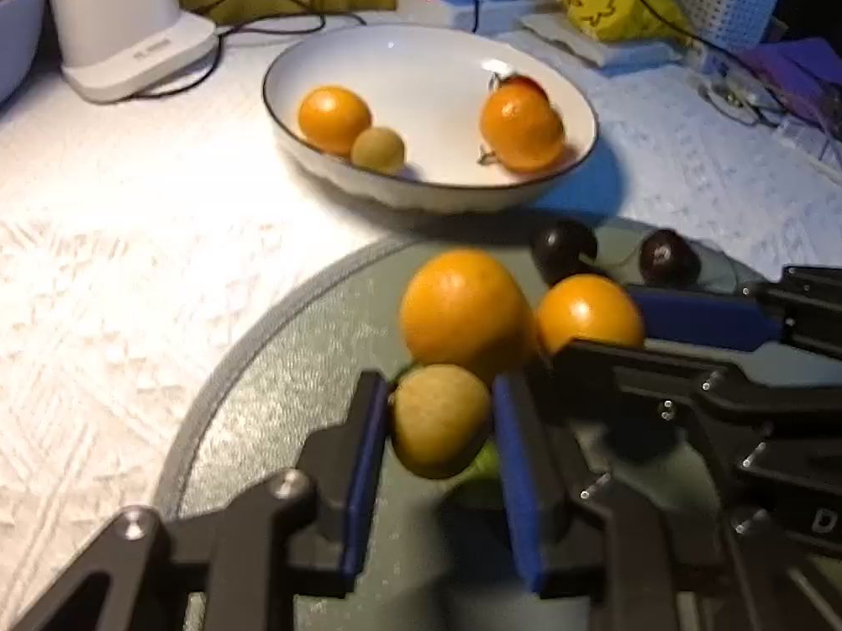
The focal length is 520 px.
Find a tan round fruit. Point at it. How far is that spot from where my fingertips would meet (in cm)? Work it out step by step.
Where the fingertips would meet: pixel (436, 396), depth ≈ 13.1 cm
Tan round fruit: pixel (438, 418), depth ≈ 11.2 cm
Forward = object depth − fingertip depth = 11.2 − 13.1 = -1.9 cm
Right of the fingertips ≈ 0.0 cm
Down from the fingertips ≈ 0.0 cm
Straight-line distance = √(forward² + right² + down²) = √((-1.9)² + 0.0² + 0.0²) = 1.9 cm
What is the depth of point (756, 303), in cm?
14.2
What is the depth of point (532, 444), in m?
0.09
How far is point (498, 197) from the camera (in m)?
0.21
